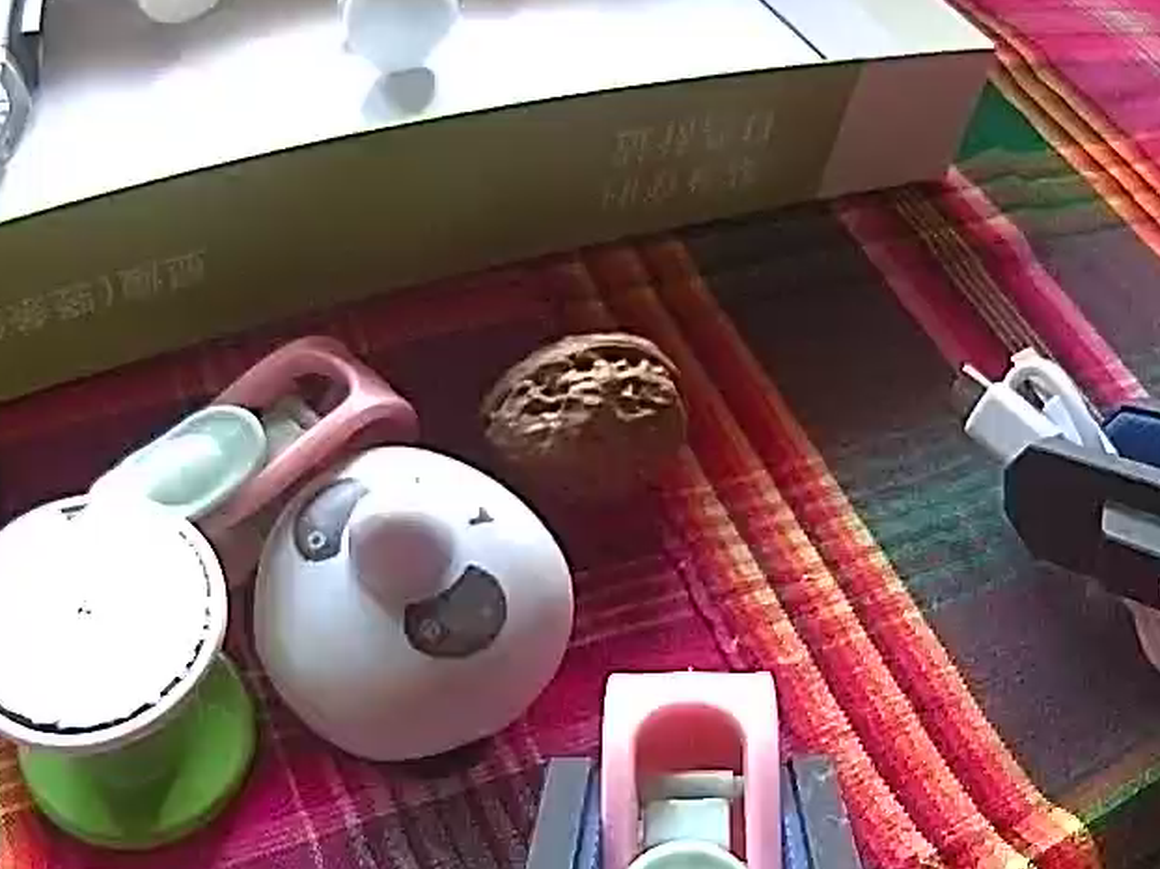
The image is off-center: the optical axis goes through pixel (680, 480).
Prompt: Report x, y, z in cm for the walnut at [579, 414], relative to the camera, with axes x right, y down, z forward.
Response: (-1.5, -1.2, 15.8)

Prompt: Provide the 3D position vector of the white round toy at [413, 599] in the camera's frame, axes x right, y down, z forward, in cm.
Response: (-3.3, 1.2, 13.8)

